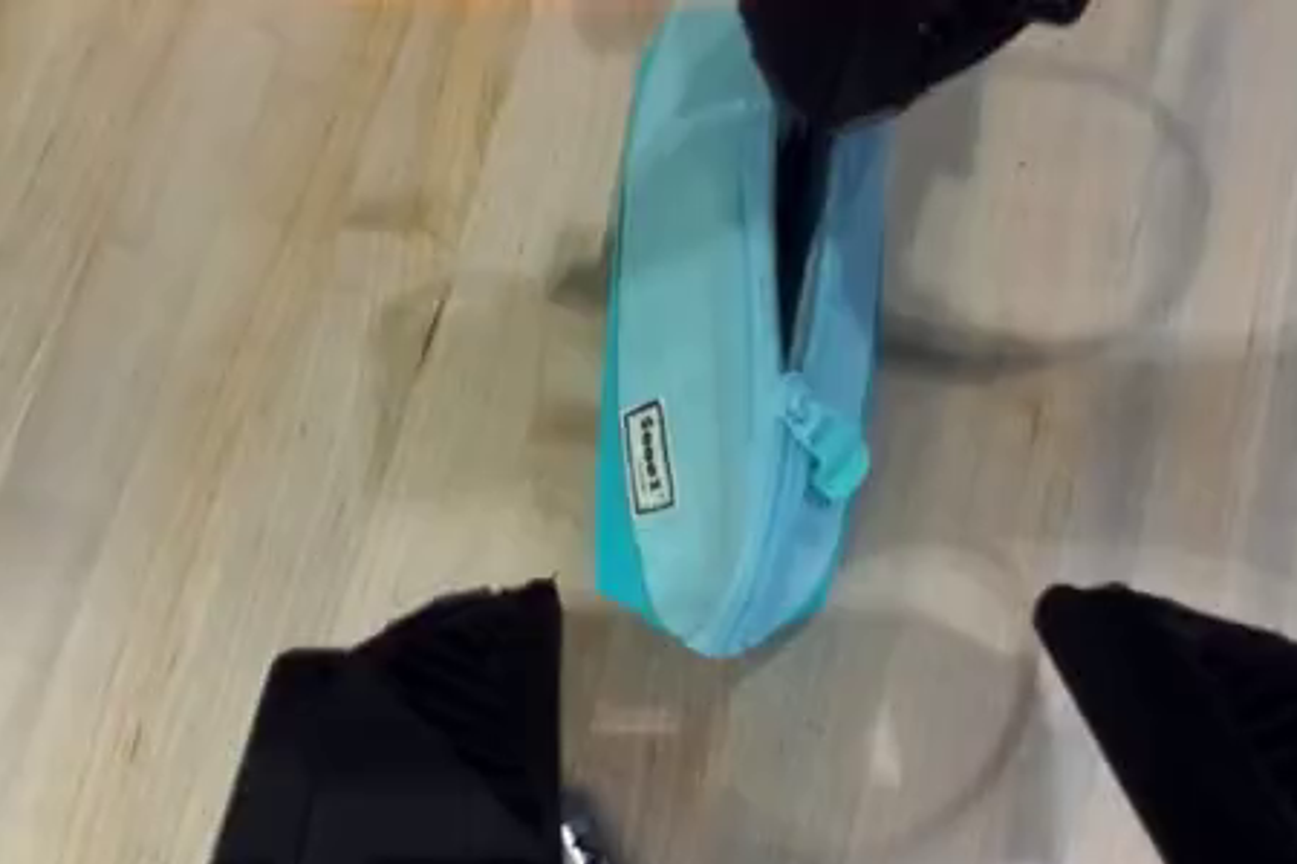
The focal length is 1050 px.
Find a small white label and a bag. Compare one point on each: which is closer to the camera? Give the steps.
Small white label: at (645, 429), depth: about 31.5 cm
Bag: at (735, 414), depth: about 27.8 cm
Compare the depths: 27.8 < 31.5
Closer to the camera: bag
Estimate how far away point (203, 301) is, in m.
0.39
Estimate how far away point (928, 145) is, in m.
0.38
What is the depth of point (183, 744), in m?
0.36
